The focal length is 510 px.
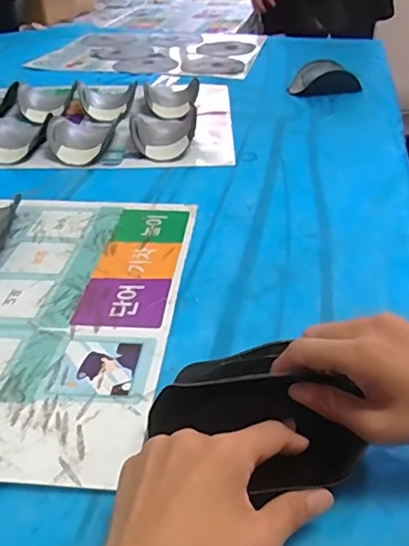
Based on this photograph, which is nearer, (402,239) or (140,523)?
(140,523)

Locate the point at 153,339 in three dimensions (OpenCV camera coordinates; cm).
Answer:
(-4.5, 5.9, 46.1)

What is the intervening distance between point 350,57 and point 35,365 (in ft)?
3.712

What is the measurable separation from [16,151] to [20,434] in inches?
21.01

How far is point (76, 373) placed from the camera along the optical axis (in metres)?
0.434

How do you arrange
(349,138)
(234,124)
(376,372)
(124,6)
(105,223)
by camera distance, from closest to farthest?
1. (376,372)
2. (105,223)
3. (349,138)
4. (234,124)
5. (124,6)

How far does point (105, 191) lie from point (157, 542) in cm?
52.9

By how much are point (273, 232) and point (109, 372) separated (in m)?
0.270

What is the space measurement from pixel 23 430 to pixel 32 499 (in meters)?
0.055

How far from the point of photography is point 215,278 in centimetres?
53.4

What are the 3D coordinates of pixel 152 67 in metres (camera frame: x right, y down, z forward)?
(-0.130, -0.516, 1.267)

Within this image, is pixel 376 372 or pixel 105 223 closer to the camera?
pixel 376 372

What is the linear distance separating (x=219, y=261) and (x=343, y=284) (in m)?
0.136

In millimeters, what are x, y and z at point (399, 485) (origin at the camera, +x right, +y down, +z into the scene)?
(132, 143, 343)

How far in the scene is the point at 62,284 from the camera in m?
0.536

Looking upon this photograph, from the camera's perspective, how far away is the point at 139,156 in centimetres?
79.8

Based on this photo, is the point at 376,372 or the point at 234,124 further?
the point at 234,124

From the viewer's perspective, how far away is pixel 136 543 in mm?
256

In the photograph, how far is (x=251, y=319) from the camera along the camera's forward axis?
481 millimetres

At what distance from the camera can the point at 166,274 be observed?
0.537 m

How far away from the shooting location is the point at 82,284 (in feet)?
1.751

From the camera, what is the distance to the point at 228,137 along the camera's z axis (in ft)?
2.786

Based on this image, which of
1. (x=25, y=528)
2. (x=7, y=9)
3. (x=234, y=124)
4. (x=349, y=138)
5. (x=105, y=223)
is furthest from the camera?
(x=7, y=9)
